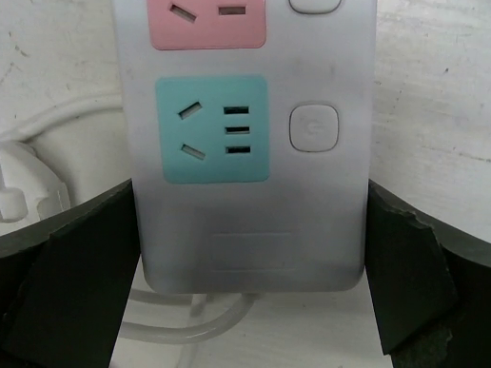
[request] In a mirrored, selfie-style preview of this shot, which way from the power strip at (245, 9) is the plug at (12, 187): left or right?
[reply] right
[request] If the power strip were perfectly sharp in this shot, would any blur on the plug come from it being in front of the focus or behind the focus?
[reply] behind the focus
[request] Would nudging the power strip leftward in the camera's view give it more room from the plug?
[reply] no
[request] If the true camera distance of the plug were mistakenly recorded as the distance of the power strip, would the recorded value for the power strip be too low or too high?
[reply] too high
